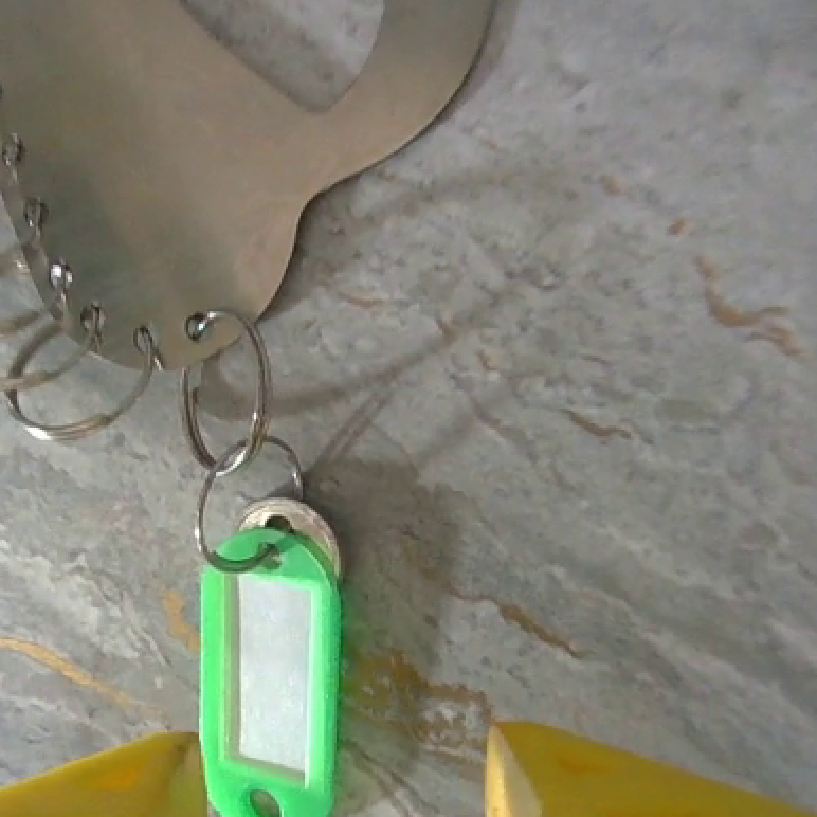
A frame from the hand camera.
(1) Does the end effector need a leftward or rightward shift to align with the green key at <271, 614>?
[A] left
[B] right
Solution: A
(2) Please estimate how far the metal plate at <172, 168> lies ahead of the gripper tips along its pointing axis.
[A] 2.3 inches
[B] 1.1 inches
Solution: A
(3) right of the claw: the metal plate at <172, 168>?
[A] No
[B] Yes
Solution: A
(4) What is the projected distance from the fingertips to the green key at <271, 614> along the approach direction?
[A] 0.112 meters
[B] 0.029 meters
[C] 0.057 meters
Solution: B
